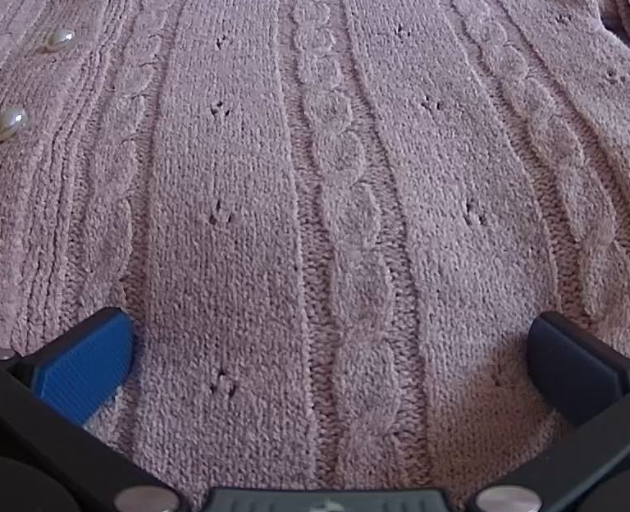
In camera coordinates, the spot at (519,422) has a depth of 0.132 metres.
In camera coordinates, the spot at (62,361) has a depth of 0.103 metres.
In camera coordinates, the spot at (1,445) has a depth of 0.078 metres.
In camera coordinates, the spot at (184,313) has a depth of 0.149 metres.
